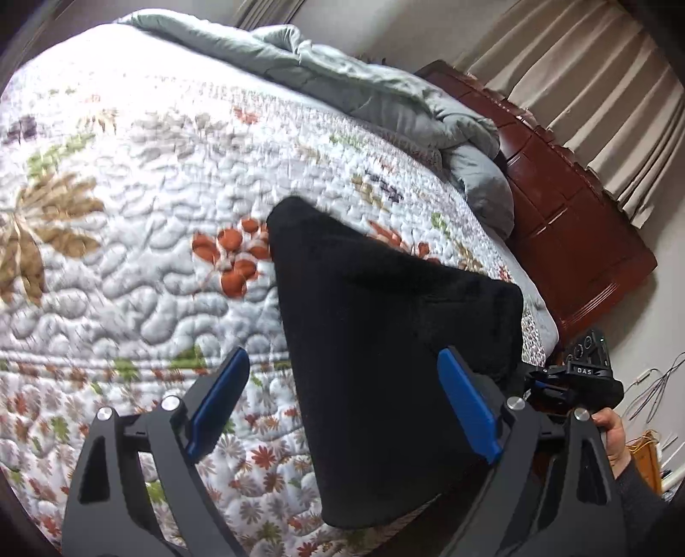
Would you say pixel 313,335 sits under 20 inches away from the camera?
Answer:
Yep
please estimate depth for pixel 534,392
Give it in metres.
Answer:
Roughly 0.272 metres
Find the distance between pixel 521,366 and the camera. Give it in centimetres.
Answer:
Roughly 25.9 centimetres
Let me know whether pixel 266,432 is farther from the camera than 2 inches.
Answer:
Yep
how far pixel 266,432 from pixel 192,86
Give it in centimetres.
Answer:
Roughly 60.8 centimetres
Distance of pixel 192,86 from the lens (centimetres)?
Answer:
Roughly 36.3 centimetres
